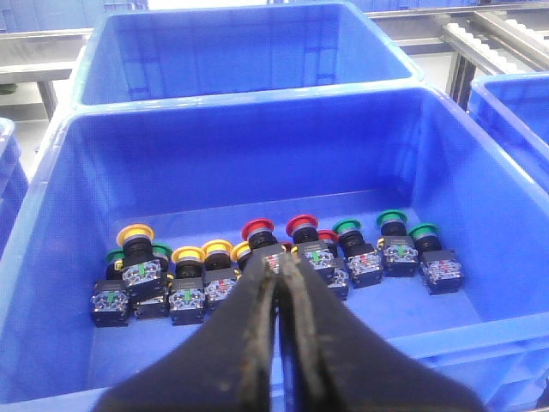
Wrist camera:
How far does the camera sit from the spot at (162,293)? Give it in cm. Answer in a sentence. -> The estimated depth of the spot at (162,293) from the camera is 42.6 centimetres.
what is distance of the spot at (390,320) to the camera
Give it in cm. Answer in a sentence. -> The spot at (390,320) appears at a camera distance of 44.3 centimetres.
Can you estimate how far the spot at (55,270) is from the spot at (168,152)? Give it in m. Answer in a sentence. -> The straight-line distance between the spot at (168,152) and the spot at (55,270) is 0.189 metres.
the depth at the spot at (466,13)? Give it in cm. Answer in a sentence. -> The estimated depth of the spot at (466,13) from the camera is 117.1 centimetres.
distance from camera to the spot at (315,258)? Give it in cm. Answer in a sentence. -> The spot at (315,258) sits 43.6 centimetres from the camera.
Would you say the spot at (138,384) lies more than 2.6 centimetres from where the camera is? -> yes
